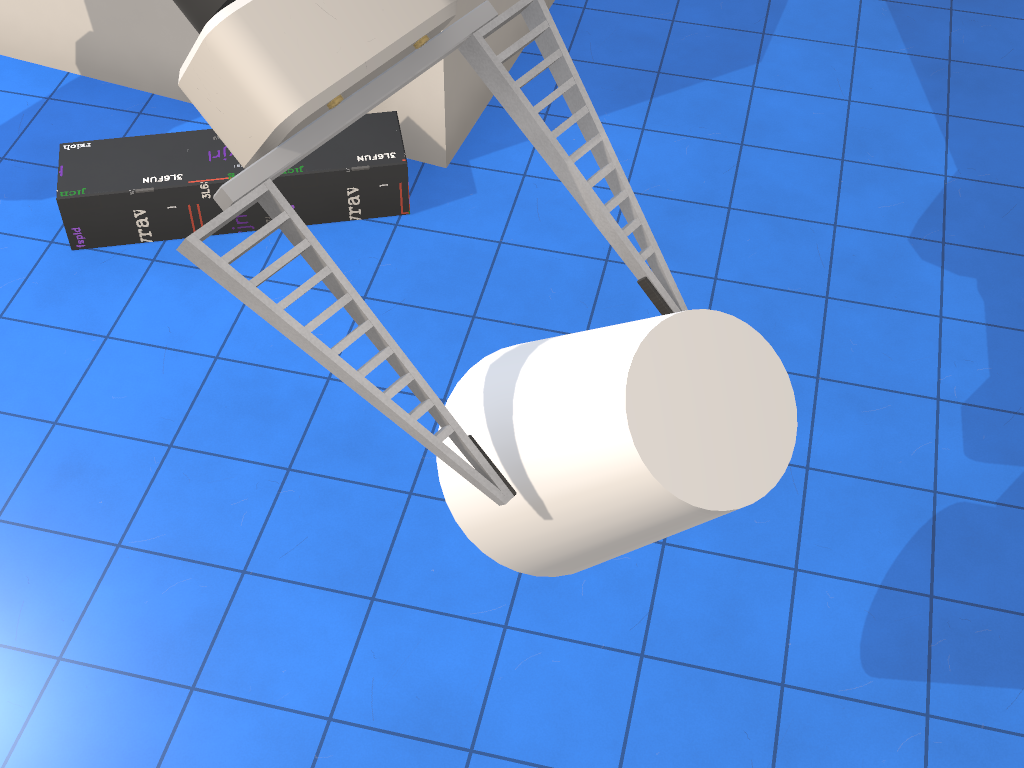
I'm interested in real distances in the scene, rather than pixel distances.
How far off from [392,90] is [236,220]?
36.6 centimetres

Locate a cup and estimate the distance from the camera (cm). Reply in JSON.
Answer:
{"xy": [619, 437], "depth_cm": 36.3}

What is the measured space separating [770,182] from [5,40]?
0.479 metres

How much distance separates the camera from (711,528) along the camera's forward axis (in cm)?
62.4

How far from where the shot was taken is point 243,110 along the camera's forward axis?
375 millimetres

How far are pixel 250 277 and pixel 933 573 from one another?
1.236ft

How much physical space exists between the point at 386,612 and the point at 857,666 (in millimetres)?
202

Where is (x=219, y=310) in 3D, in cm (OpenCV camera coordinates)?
(-15.3, -3.8, 71.3)

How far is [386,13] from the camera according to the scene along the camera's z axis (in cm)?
38.1

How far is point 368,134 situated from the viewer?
754mm

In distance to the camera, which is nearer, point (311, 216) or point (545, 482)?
point (545, 482)

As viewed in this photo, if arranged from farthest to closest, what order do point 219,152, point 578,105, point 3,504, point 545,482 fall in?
point 219,152 → point 3,504 → point 578,105 → point 545,482

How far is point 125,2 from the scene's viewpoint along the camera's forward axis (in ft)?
2.600

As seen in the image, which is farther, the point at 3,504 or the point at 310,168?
the point at 310,168

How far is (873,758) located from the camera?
0.549m

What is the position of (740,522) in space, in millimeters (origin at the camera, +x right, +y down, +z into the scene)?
(105, 63, 627)

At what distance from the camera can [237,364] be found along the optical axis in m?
0.688

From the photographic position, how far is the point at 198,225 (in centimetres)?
74.4
